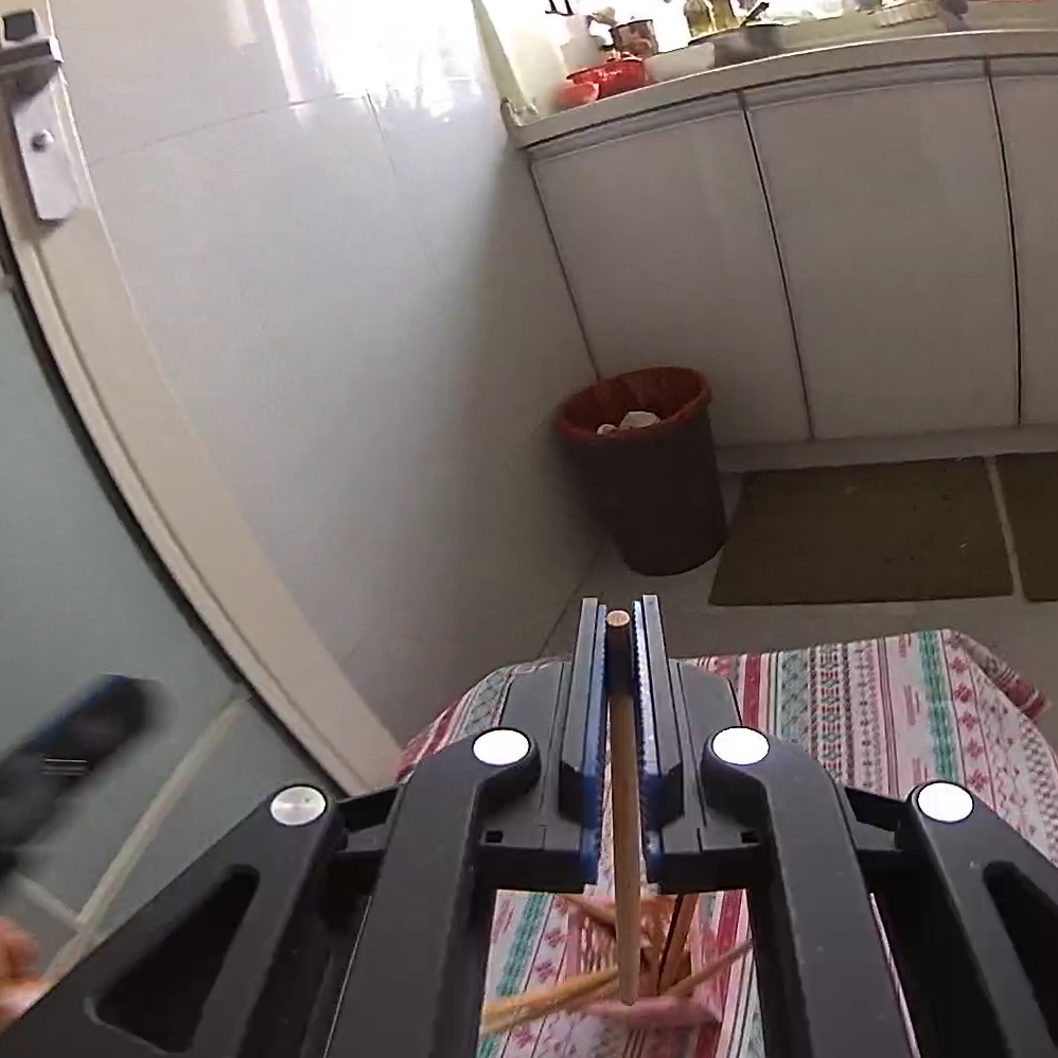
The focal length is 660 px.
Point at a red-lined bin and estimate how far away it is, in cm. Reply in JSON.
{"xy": [644, 471], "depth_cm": 100.5}
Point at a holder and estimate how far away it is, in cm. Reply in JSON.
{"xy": [654, 1011], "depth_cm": 25.1}
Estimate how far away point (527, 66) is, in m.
1.006
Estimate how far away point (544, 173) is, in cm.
105.4
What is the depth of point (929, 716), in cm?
45.7
